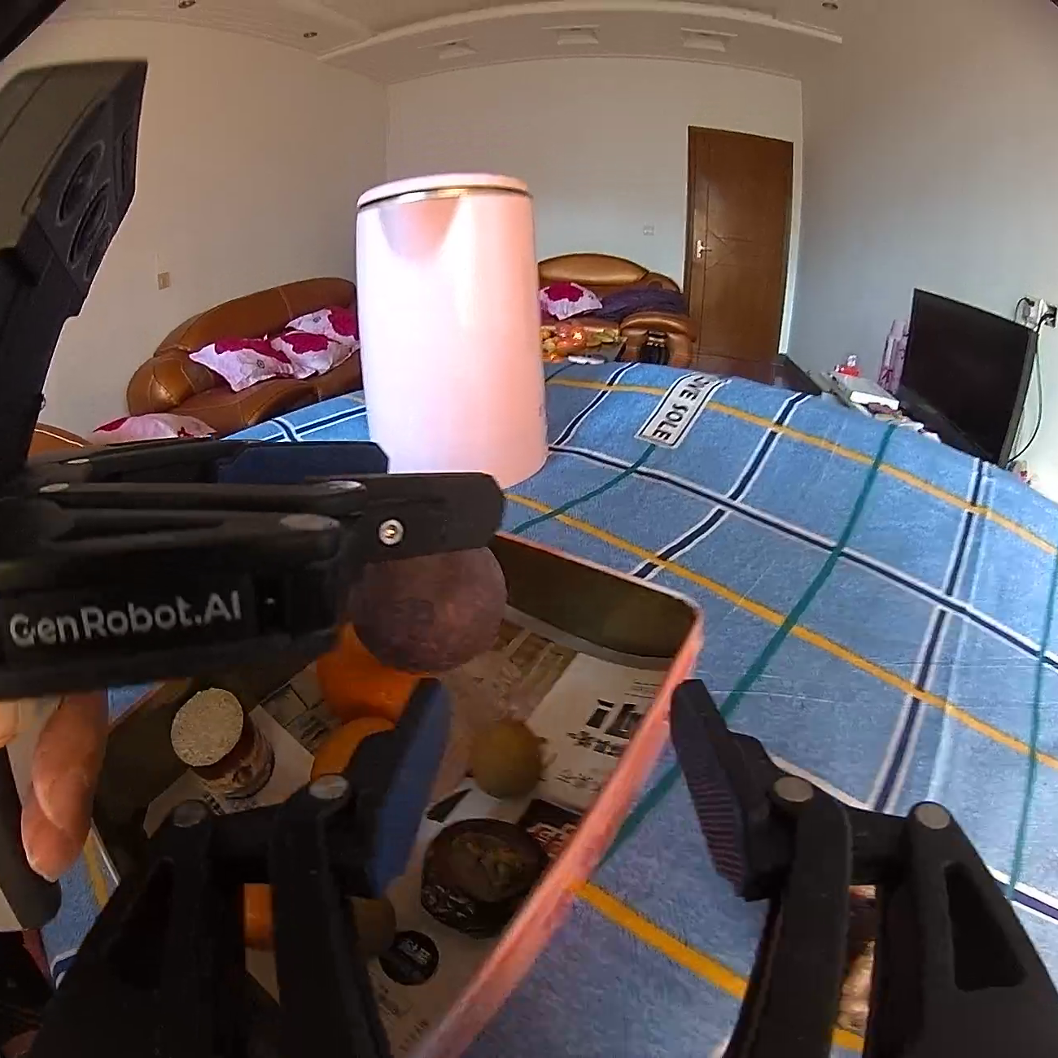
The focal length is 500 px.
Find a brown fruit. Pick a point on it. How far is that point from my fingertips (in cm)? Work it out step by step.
Where the fingertips would meet: at (561, 698), depth ≈ 12.9 cm
Brown fruit: at (430, 611), depth ≈ 11.8 cm
Forward = object depth - fingertip depth = 11.8 - 12.9 = -1.1 cm
Right of the fingertips ≈ -3.2 cm
Down from the fingertips ≈ -2.4 cm
Straight-line distance = √(forward² + right² + down²) = √((-1.1)² + (-3.2)² + (-2.4)²) = 4.1 cm
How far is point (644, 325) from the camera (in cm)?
292.9
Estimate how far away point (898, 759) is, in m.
0.158
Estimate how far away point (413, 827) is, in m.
0.081
